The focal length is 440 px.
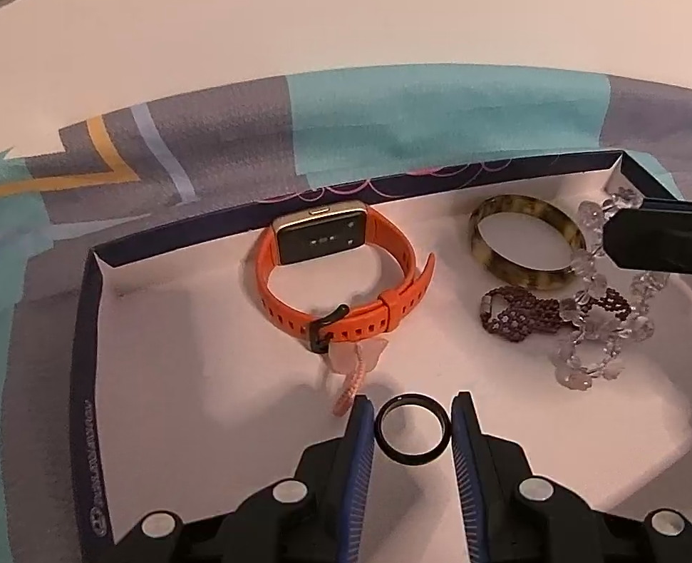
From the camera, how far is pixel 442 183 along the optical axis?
0.205 meters

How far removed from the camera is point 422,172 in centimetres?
19.9

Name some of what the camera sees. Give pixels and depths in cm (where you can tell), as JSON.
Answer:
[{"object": "small pink charm", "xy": [353, 367], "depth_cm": 15.9}, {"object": "mottled bangle", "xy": [522, 249]}, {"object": "orange watch", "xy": [334, 271], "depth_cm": 19.4}, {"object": "white box tray", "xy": [134, 349], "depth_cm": 16.7}, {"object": "clear bead bracelet", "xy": [598, 328]}, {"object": "thin black ring", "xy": [412, 439]}]

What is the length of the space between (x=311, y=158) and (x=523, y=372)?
0.180 m

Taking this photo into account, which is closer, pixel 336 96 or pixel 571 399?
pixel 571 399

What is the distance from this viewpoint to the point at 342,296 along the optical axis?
18.4 cm

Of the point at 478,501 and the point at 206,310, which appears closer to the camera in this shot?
the point at 478,501

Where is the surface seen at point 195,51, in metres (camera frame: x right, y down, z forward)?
(-0.091, -0.132, 0.219)

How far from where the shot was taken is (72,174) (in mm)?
225

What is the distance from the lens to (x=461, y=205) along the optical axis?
21.5 centimetres

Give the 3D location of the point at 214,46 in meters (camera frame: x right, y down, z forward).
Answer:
(-0.081, -0.135, 0.221)

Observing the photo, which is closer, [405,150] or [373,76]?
[373,76]

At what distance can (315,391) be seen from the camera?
156 millimetres

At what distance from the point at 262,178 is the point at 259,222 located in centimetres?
8.8

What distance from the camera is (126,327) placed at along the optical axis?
0.173m

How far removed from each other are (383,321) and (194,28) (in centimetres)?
19.4

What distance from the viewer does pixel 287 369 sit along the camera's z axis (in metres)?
0.161

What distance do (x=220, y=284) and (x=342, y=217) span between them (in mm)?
61
